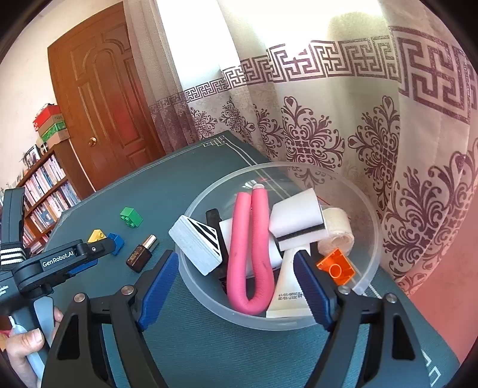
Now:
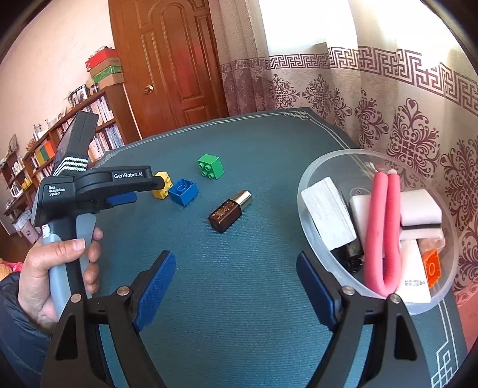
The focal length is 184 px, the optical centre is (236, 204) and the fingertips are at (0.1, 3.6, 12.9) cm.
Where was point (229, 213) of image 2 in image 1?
[139, 256]
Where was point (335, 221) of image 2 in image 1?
[199, 250]
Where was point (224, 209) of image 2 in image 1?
[135, 254]
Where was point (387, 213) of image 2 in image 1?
[252, 230]
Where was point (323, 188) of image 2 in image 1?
[181, 225]
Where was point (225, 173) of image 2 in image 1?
[145, 220]
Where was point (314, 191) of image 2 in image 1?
[176, 229]
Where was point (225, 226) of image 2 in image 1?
[139, 267]
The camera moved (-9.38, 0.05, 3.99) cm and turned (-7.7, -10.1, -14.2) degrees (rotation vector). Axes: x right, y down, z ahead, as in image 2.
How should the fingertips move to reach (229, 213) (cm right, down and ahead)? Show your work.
Match in image 1: (139, 256)
Lens distortion: too large to triangulate
Estimated depth ~ 20.6 cm
Right of the camera = (x - centre x) * depth / focal length = (229 - 236) * 20.6 / 184 = -0.8 cm
Down from the camera = (y - centre y) * depth / focal length = (213 - 204) * 20.6 / 184 = 1.0 cm
From the fingertips = (right, down, depth) - fingertips = (-0.8, 1.0, 20.6) - (0.1, 3.6, 12.9) = (-0.9, -2.6, 7.7) cm
Would closing now pinch that exact spot? no
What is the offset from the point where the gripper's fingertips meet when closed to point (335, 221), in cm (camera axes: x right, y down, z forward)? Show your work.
Match in image 1: (199, 250)
Lens distortion: too large to triangulate
Estimated depth ~ 13.6 cm
Right of the camera ~ 8.2 cm
Down from the camera ~ 1.5 cm
From the fingertips = (right, down, depth) - fingertips = (8.2, 1.5, 13.6) - (0.1, 3.6, 12.9) = (8.1, -2.1, 0.7) cm
Would closing now pinch that exact spot? no
